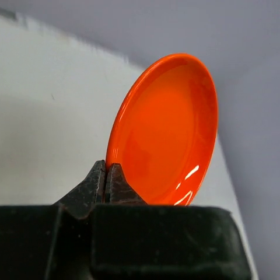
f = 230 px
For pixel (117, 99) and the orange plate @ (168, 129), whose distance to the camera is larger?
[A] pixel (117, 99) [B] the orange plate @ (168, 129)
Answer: [A] pixel (117, 99)
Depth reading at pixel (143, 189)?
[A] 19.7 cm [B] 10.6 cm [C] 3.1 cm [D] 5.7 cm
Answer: [A] 19.7 cm
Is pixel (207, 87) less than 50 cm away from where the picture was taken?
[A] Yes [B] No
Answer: [A] Yes
